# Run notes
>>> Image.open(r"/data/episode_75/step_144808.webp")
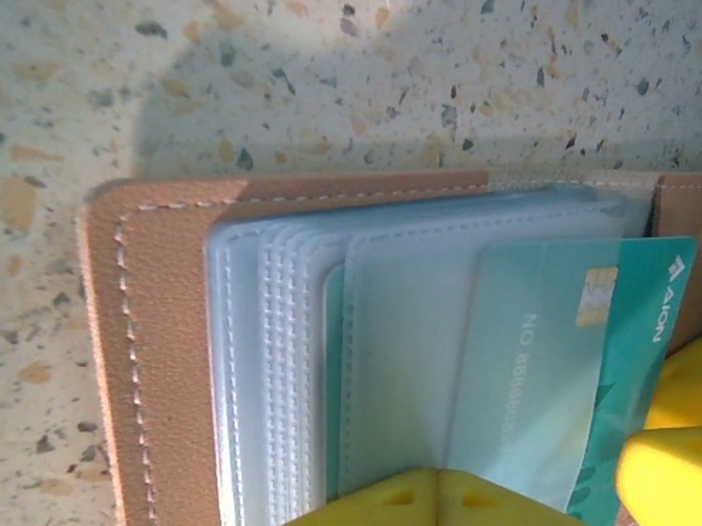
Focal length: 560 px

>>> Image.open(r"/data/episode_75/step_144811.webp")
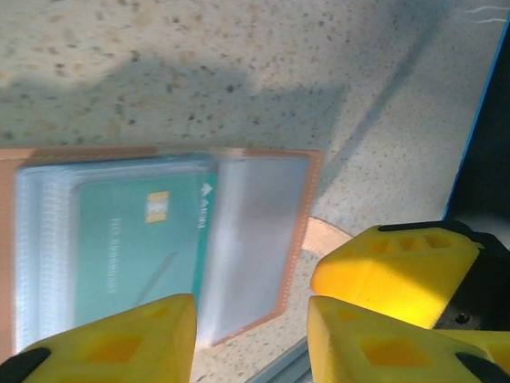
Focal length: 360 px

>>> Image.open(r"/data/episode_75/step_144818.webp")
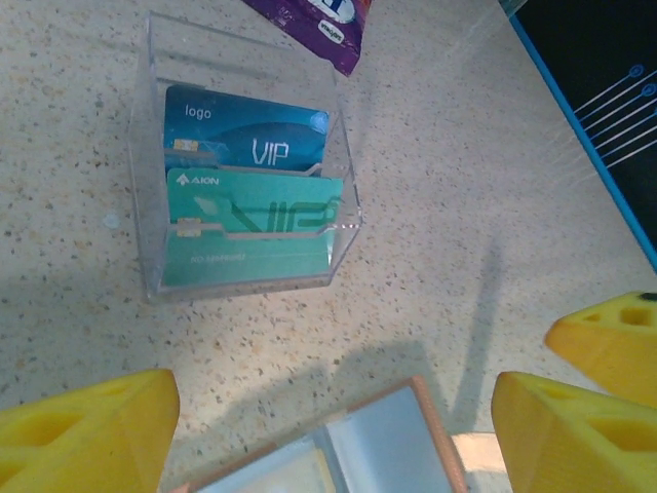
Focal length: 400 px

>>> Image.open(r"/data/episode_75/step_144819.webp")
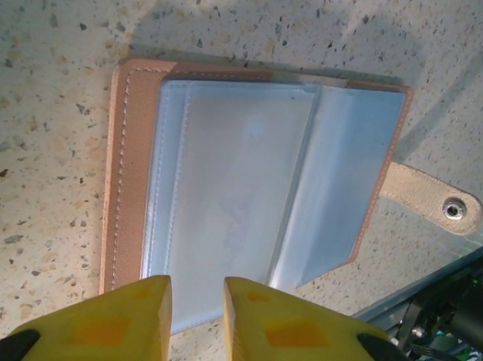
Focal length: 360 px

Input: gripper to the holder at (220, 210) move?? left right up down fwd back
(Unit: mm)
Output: right 8 millimetres, up 1 millimetre, forward 37 millimetres
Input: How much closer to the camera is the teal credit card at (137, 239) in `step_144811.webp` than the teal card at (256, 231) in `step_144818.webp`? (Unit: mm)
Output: 81 millimetres
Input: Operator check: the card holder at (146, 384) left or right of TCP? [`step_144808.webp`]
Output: left
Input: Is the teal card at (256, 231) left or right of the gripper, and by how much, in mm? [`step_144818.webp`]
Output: left 40 millimetres
